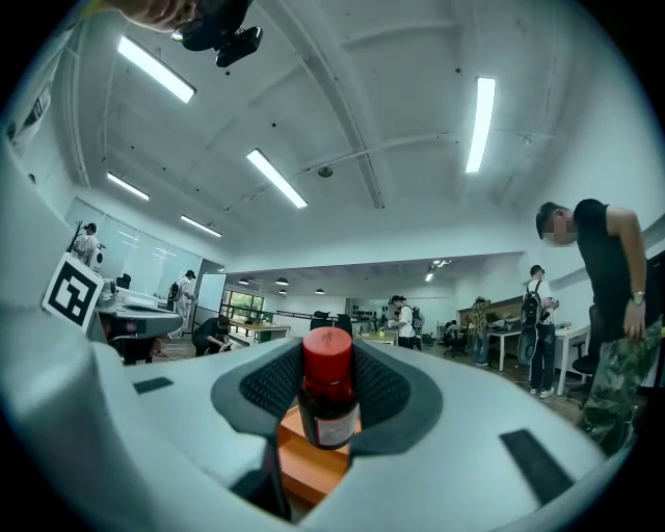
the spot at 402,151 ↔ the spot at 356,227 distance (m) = 1.733
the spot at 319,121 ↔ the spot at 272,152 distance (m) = 1.023
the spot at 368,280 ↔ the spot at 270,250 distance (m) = 3.359
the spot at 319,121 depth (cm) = 179.5
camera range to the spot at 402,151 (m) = 2.016
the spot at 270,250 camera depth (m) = 4.365
